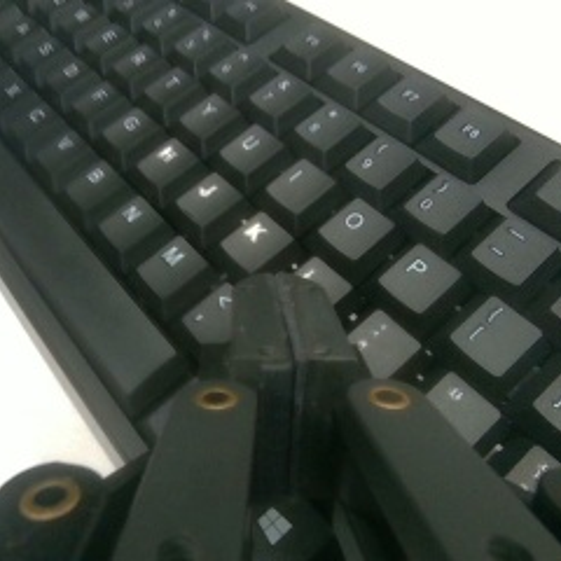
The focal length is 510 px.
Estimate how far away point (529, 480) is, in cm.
8.8
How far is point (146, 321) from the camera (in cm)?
11.7
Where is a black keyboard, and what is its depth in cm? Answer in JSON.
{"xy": [171, 146], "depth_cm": 14.0}
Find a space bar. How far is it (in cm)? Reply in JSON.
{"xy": [136, 363], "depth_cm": 11.2}
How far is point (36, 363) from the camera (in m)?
0.14
